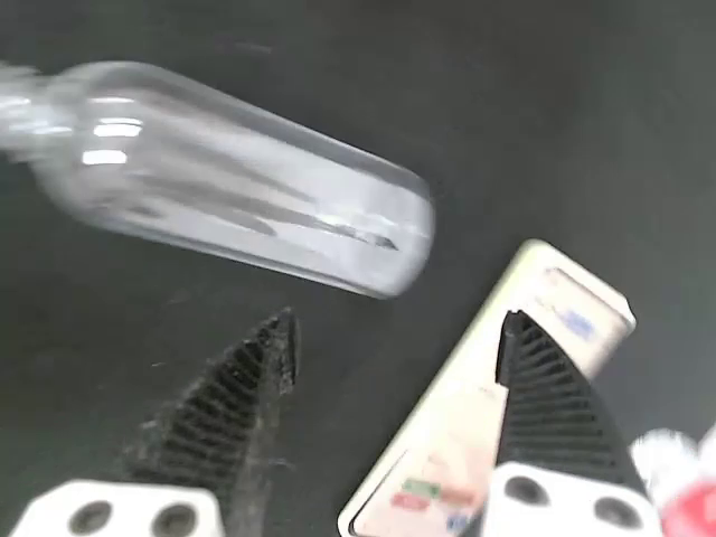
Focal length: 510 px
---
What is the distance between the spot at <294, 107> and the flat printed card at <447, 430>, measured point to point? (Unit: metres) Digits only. 0.161
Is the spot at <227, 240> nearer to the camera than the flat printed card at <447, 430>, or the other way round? spot at <227, 240>
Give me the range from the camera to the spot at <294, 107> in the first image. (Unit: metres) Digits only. 0.162
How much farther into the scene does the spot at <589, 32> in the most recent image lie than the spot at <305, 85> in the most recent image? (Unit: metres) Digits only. 0.028
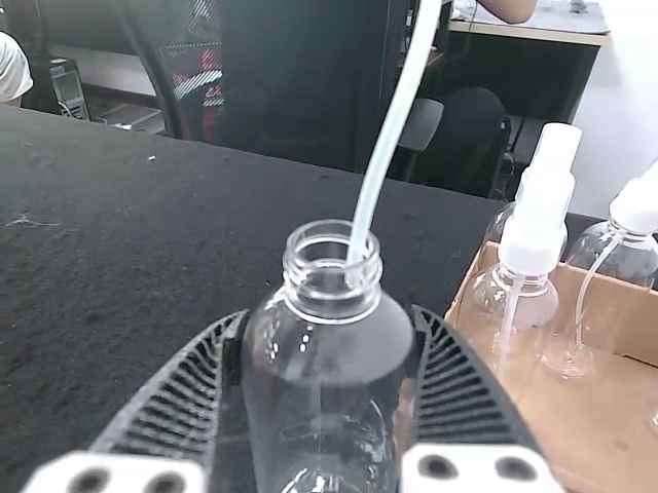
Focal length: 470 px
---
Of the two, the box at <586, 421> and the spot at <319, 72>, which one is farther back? spot at <319, 72>
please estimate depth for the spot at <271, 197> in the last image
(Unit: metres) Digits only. 0.424
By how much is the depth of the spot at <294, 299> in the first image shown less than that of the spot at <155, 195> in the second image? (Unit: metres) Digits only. 0.236
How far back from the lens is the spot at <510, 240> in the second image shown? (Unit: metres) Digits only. 0.185
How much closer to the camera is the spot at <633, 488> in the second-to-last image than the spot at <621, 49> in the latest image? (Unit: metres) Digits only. 1.314
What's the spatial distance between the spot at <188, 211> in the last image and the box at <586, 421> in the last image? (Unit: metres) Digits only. 0.325
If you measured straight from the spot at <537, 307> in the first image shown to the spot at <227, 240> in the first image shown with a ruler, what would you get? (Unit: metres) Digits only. 0.140
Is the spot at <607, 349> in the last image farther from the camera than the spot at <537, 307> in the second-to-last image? yes
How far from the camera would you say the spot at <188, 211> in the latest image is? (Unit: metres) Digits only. 0.406
